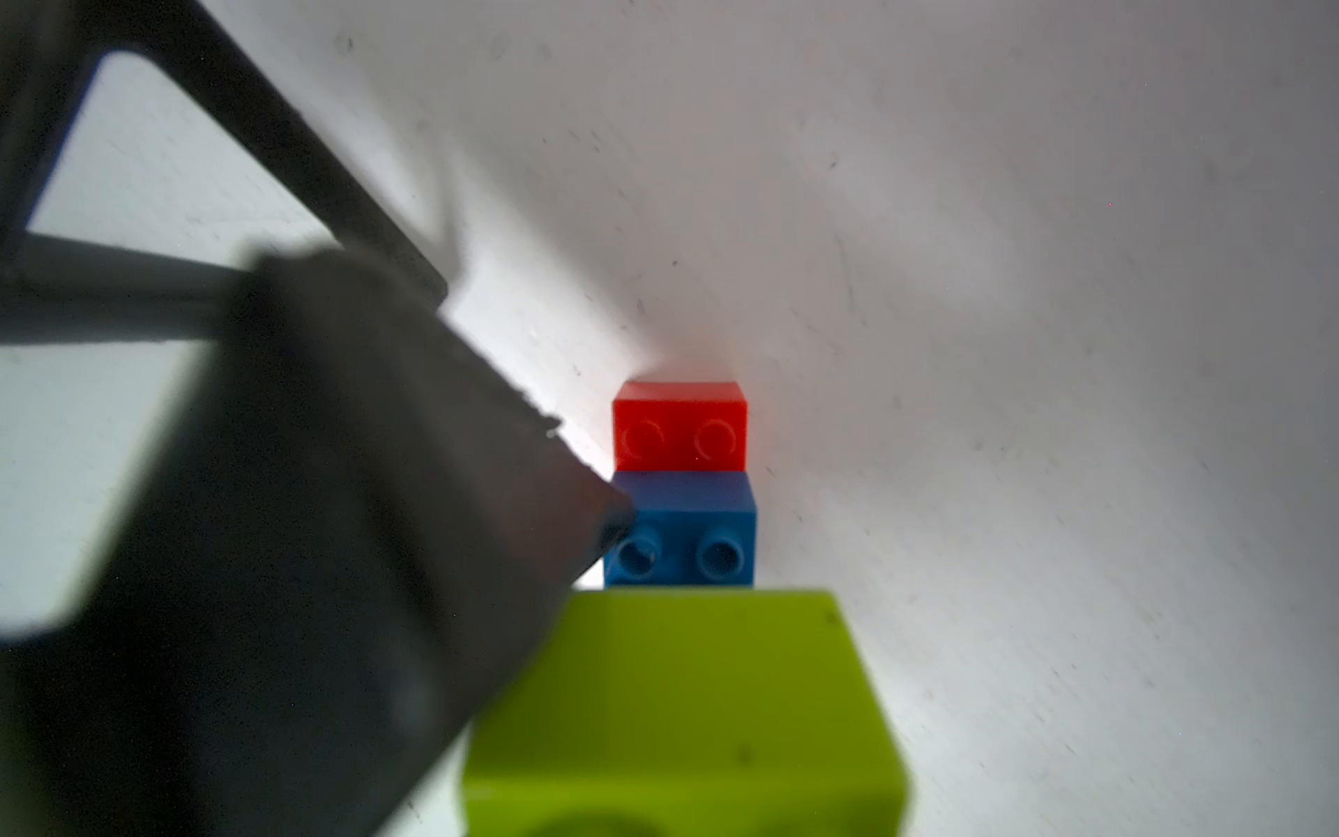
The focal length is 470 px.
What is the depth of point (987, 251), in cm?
11.2
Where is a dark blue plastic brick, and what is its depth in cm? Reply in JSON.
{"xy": [690, 538], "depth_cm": 9.3}
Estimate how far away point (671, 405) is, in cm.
10.7
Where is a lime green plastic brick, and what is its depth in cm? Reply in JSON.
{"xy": [760, 748], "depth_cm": 4.8}
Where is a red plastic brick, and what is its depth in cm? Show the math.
Location: (681, 425)
Opposite edges: (614, 426), (746, 426)
Span in pixels = 746 - 614 = 132 px
Real span ~ 3.1 cm
Depth = focal length * real span / span in pixels = 470 * 3.1 / 132 = 11.0 cm
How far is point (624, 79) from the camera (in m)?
0.104
